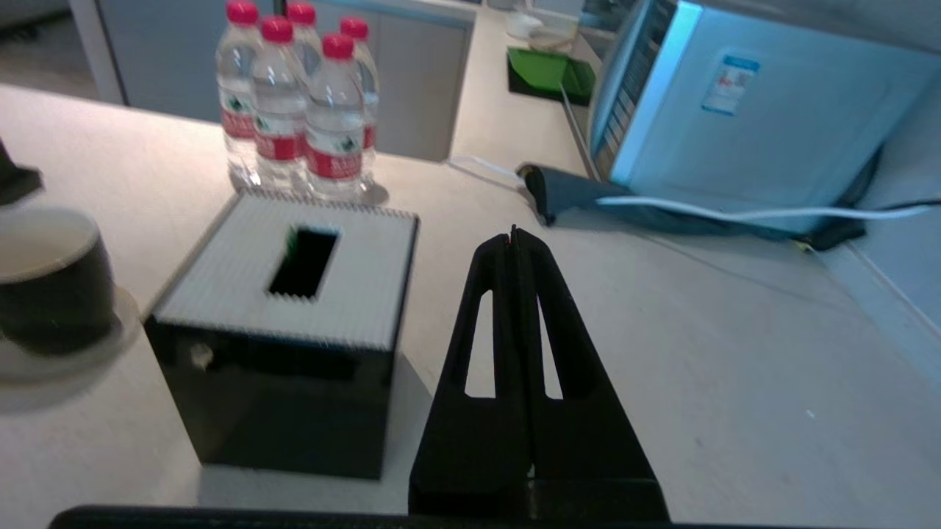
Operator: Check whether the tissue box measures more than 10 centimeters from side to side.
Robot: Yes.
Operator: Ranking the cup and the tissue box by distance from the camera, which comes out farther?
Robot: It's the cup.
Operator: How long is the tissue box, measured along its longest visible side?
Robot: around 19 centimeters
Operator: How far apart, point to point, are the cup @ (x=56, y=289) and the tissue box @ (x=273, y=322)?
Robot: Best guess: 21 centimeters.
